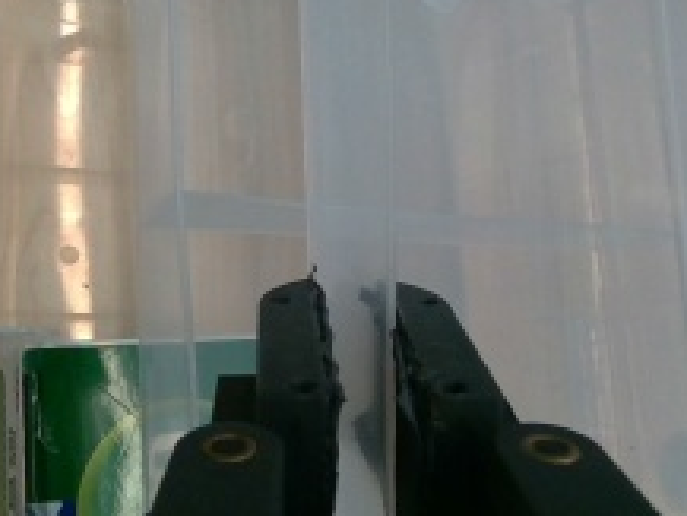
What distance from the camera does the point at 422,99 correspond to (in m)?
0.180

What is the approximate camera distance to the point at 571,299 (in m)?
0.197

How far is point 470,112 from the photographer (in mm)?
188

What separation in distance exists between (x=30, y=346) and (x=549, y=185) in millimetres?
144

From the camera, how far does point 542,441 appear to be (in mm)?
74

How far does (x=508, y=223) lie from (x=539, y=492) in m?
0.131

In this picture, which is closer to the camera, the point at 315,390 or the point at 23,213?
the point at 315,390

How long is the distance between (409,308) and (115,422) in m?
0.099

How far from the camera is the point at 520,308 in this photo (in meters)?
0.188

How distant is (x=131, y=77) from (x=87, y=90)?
0.019 metres

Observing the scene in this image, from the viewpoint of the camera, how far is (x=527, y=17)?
20.2 cm

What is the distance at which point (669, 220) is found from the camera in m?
0.219

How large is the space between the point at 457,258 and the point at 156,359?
0.272ft

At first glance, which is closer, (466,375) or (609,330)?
(466,375)

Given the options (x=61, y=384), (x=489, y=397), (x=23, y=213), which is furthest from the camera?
(x=23, y=213)

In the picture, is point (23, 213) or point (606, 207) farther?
point (23, 213)

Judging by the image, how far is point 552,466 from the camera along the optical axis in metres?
0.069

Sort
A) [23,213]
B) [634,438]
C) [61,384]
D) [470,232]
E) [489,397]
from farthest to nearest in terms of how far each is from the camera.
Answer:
[23,213] > [634,438] > [470,232] > [61,384] > [489,397]

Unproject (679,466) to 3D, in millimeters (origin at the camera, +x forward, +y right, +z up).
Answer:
(210, 100, -63)

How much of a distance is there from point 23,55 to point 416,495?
0.232m

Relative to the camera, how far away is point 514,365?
18.6 cm

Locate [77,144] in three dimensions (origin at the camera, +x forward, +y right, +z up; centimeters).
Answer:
(25.1, -9.9, 4.3)

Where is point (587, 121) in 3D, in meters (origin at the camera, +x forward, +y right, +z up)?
(0.208, 0.070, 0.039)
